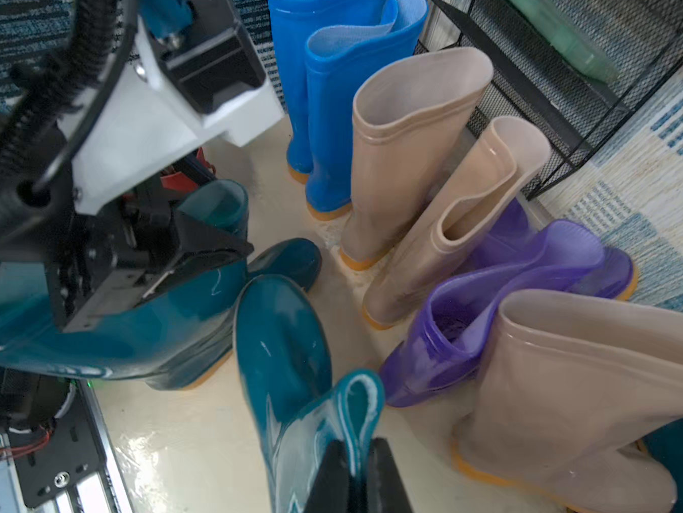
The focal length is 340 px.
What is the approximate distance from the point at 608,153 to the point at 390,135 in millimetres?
435

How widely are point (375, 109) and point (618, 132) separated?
426 mm

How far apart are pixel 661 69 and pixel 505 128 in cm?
31.7

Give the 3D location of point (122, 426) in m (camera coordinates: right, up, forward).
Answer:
(-0.252, -0.184, 0.398)

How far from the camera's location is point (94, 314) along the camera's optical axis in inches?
6.37

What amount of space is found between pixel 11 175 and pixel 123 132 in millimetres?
39

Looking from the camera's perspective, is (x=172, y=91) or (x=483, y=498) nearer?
(x=172, y=91)

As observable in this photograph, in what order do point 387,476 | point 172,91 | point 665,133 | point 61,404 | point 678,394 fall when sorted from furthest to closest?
point 665,133, point 61,404, point 678,394, point 172,91, point 387,476

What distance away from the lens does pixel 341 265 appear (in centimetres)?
52.6

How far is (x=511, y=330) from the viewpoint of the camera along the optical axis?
227mm

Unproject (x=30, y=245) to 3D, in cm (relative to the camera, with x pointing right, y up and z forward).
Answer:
(-12.2, 0.4, 14.0)

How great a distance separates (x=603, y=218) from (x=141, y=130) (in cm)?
66.9

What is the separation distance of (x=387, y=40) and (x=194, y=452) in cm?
46.4

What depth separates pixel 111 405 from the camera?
0.41m

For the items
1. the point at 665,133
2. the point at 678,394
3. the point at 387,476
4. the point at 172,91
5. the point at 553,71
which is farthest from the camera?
the point at 553,71

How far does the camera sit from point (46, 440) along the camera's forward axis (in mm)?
379

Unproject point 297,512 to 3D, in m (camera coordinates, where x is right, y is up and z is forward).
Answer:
(-0.014, -0.077, 0.108)

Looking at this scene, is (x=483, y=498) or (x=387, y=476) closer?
(x=387, y=476)

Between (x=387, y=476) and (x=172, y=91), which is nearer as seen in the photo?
(x=387, y=476)

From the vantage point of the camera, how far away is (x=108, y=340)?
20.9 cm

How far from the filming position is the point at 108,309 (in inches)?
6.45

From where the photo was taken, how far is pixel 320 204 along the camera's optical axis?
0.52m

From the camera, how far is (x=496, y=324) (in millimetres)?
238
